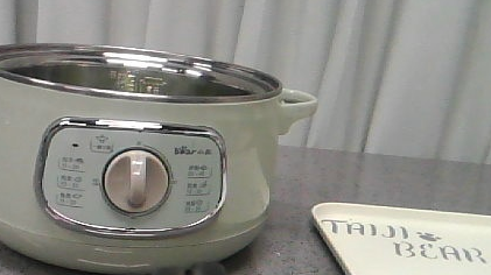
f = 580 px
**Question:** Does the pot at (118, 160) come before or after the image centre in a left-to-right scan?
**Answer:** Before

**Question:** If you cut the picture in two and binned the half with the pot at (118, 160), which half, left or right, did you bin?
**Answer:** Left

